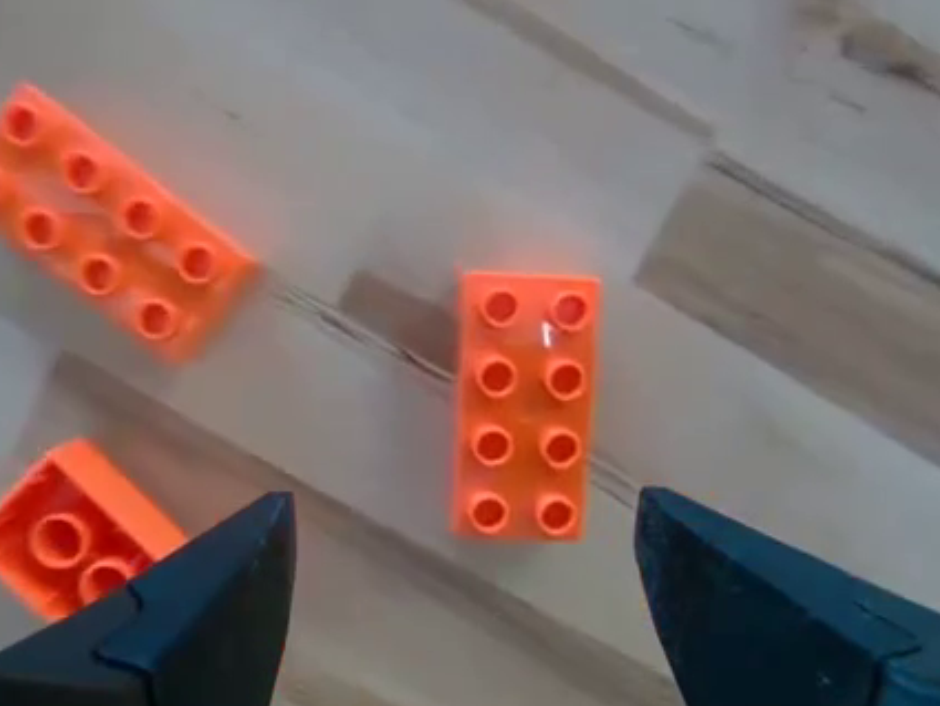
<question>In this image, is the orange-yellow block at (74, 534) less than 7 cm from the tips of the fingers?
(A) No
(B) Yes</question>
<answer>A</answer>
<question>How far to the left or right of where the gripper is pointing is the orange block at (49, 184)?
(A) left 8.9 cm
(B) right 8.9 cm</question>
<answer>A</answer>
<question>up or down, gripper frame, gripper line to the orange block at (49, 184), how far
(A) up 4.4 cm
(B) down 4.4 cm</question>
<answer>A</answer>
